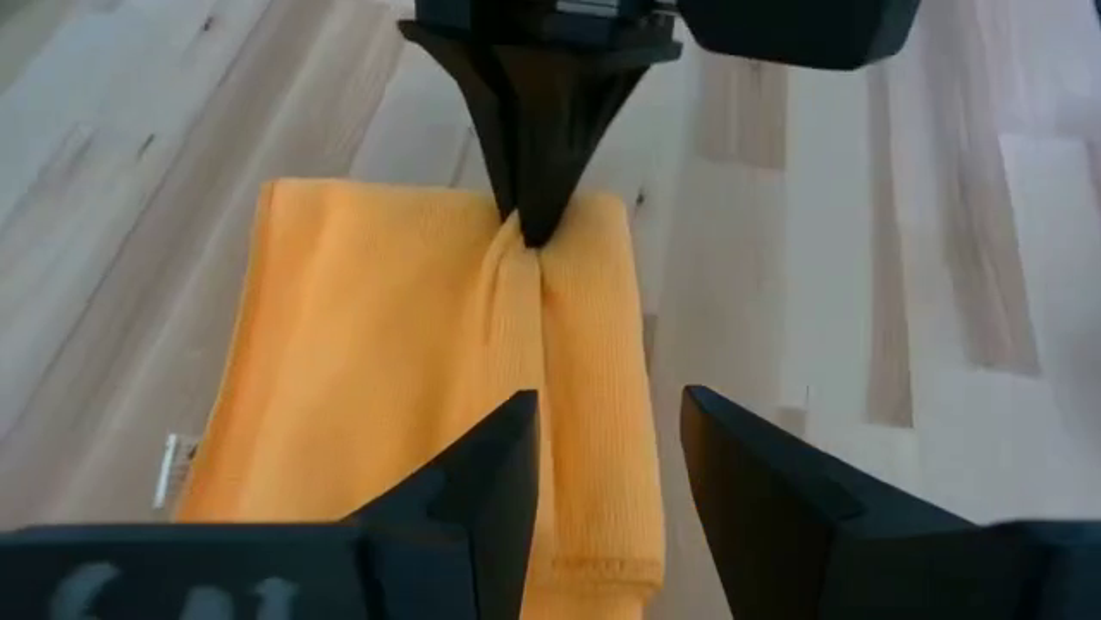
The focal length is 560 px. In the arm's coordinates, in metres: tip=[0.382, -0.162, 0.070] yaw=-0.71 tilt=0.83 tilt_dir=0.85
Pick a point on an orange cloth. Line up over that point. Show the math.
Orange cloth: pixel (410, 317)
Going straight down, the gripper lands at: (590, 472)
Error right in the image ≈ -0.059 m
Error up in the image ≈ 0.053 m
Image right, in the arm's axes = (cos(yaw), sin(yaw)) = (cos(-0.71), sin(-0.71)) = (0.758, -0.652)
Image up, in the arm's axes = (-sin(yaw), cos(yaw)) = (0.652, 0.758)
Move = error right · image right + error up · image up = -0.059 · (0.758, -0.652) + 0.053 · (0.652, 0.758) = (-0.010, 0.079) m
Goal = tip + move = (0.382, -0.162) + (-0.010, 0.079) = (0.372, -0.083) m
Distance to move = √((-0.010)² + 0.079²) = 0.080 m
Lined up before moving (within 0.02 m)? 0.080 ≥ 0.02, so no
